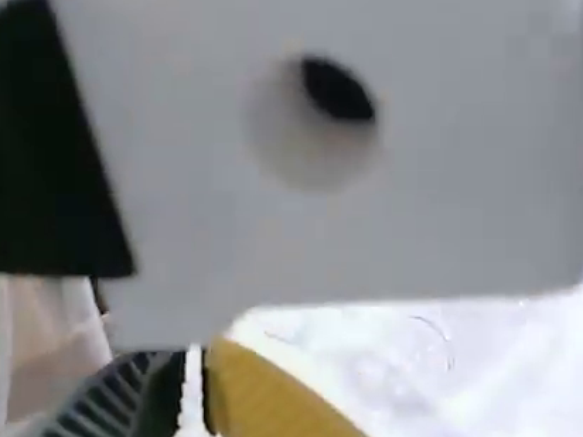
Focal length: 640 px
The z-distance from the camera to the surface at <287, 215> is 68 mm.
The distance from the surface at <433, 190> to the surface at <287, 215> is 15 mm.
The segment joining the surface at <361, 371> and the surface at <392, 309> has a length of 43 mm.
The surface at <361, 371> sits 286 mm from the camera.
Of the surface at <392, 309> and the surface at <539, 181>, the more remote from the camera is the surface at <392, 309>.
